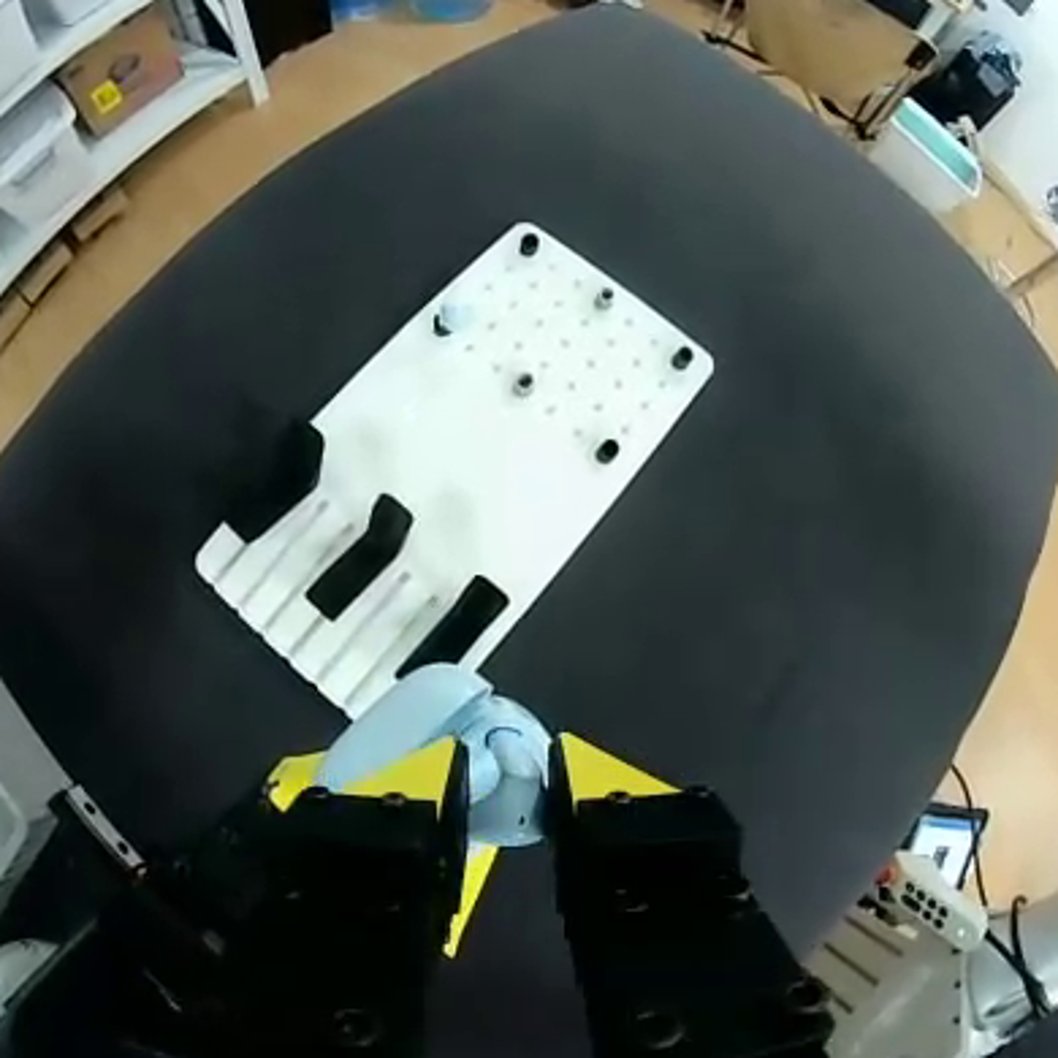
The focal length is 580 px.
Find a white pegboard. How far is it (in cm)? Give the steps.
Pixel: (503, 484)
Opposite edges: (351, 380), (564, 565)
Apparent size = sqrt((564 - 351)^2 + (565 - 380)^2) = 282 px
Physical size: about 15.9 cm
Depth = focal length * physical size / apparent size = 580 * 15.9 / 282 = 32.7 cm
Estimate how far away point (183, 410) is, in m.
0.303
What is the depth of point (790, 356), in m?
0.353
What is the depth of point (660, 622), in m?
0.314
